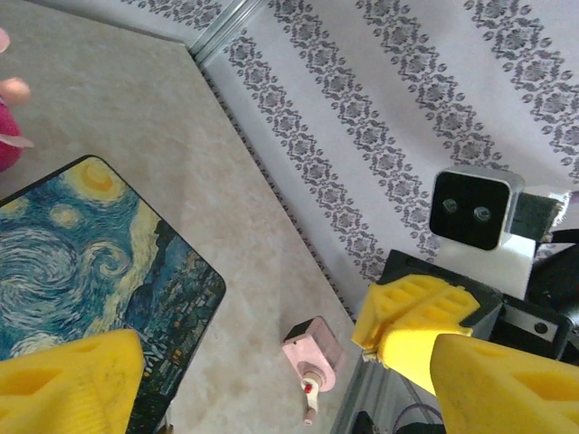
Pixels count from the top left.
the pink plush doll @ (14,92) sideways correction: left by 24.2 centimeters
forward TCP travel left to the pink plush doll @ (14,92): 26.0 centimeters
